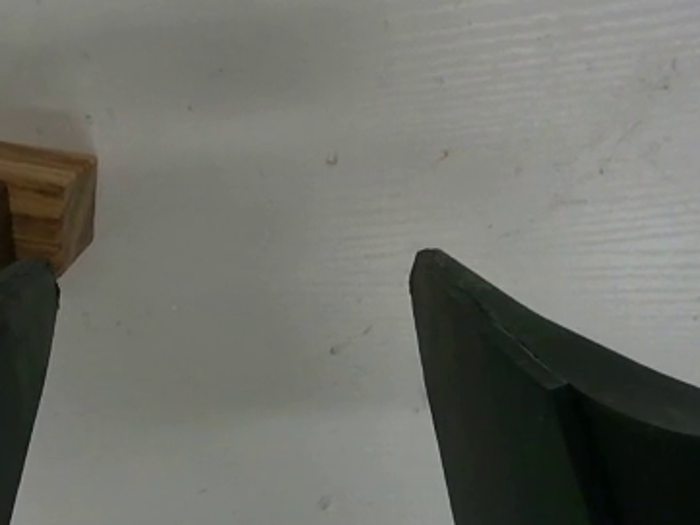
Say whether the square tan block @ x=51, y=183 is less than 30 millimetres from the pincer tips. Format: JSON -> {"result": false}
